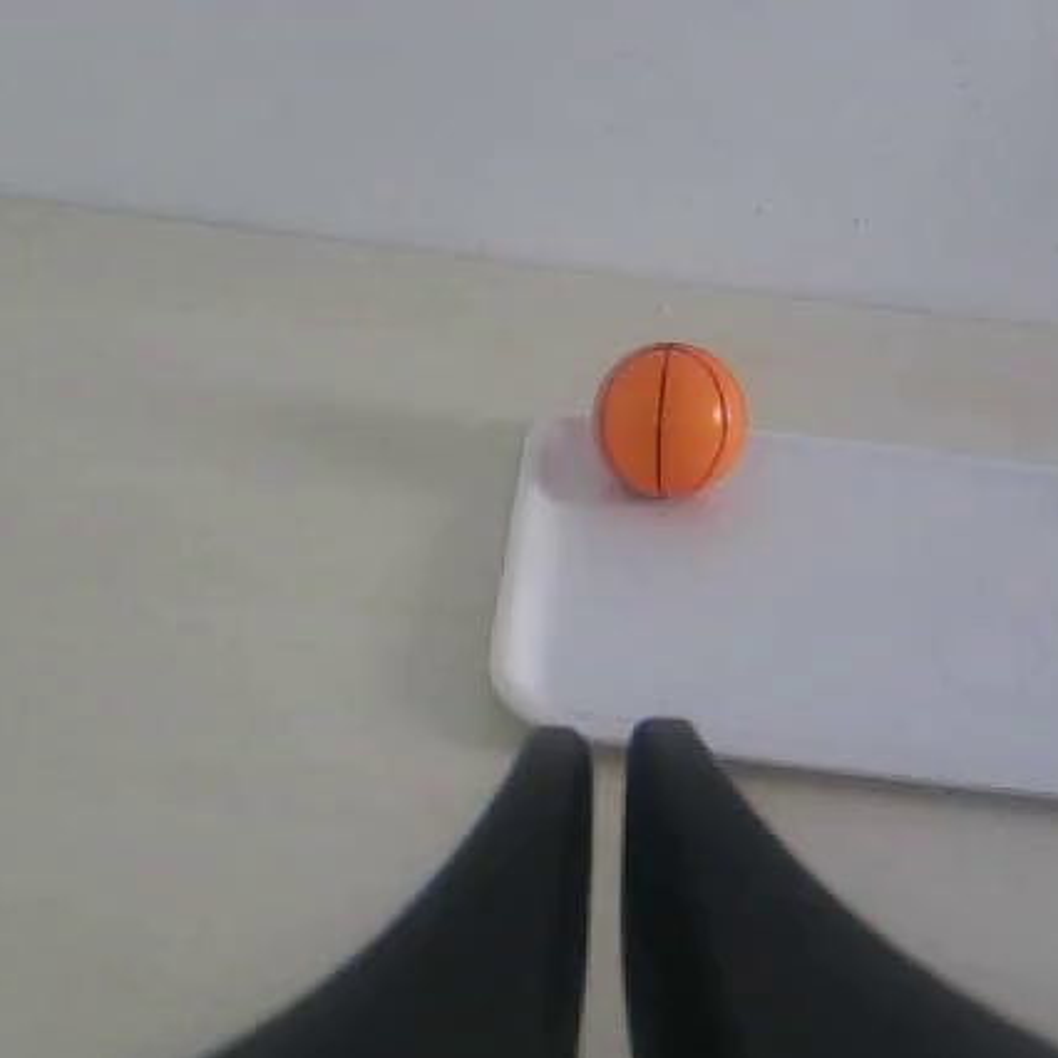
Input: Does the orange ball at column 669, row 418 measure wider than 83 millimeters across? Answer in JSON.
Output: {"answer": false}
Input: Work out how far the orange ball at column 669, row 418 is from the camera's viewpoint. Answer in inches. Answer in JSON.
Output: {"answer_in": 17.8}
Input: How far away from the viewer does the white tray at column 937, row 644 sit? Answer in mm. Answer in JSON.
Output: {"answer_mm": 435}
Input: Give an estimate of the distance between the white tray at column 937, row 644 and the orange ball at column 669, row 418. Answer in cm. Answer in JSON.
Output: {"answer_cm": 12.7}
